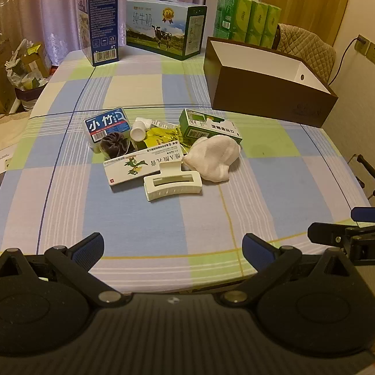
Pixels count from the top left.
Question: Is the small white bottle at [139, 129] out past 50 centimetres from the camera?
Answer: no

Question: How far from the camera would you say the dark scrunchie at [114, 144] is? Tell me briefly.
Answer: That's 35.1 centimetres.

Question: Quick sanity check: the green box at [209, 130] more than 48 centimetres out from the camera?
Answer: no

